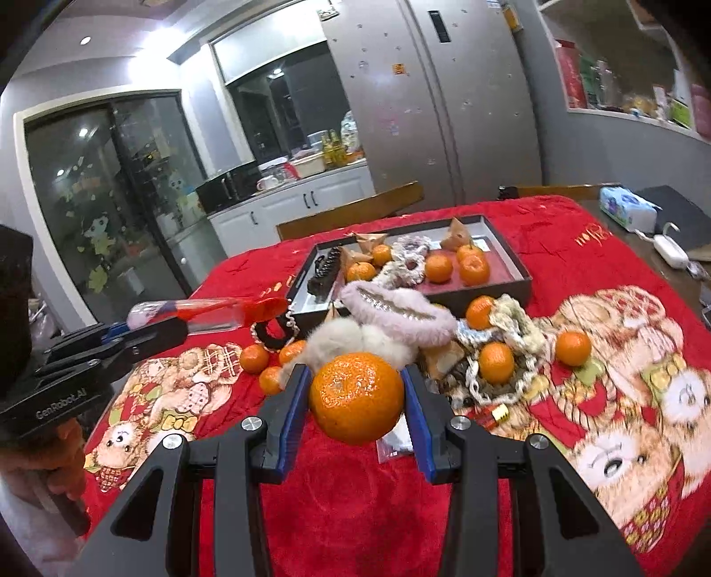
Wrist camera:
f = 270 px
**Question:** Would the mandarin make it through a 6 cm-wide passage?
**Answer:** Yes.

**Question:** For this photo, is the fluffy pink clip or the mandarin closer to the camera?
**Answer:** It's the mandarin.

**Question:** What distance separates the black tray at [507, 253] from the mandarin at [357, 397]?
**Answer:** Close to 32.9 cm.

